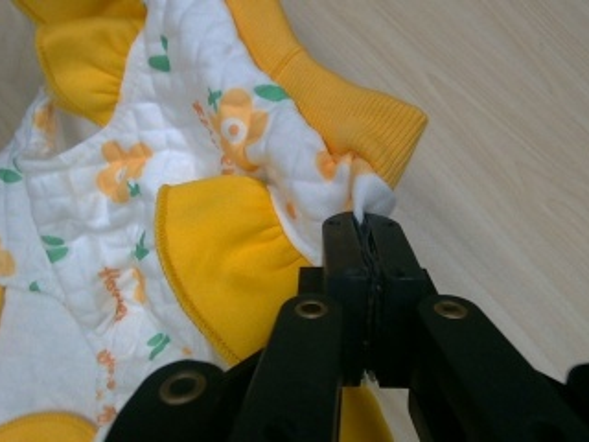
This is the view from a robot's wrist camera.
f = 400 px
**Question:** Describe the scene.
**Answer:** A black gripper is pinching the edge of a small white garment with a flower print and yellow ruffles. The garment lies loosely on a pale, wood-grained surface. An orange-yellow ribbed band stretches beyond the pinched fabric.

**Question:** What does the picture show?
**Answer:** It shows a robotic-style gripper grasping a white and yellow flower-patterned piece of clothing.

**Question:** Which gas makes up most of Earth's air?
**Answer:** Nitrogen

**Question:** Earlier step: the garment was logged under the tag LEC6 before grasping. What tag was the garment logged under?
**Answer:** LEC6

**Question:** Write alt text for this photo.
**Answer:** Black gripper jaws holding a white floral garment with yellow trim on a light wood-look surface.

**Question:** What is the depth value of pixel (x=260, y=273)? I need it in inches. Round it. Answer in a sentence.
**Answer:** In camera coordinates, pixel (x=260, y=273) has a depth of 4 inches.

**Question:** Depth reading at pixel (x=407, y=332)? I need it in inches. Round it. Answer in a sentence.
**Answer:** From the lens, pixel (x=407, y=332) is about 3 inches away.

